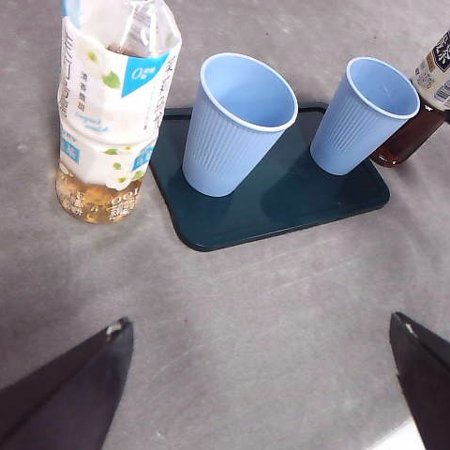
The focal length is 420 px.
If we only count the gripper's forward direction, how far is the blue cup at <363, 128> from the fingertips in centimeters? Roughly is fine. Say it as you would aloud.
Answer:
thirty-two centimetres
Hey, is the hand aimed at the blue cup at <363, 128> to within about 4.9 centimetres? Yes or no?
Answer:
no
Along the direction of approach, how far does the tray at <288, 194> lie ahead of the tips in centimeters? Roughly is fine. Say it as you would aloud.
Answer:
thirty-two centimetres
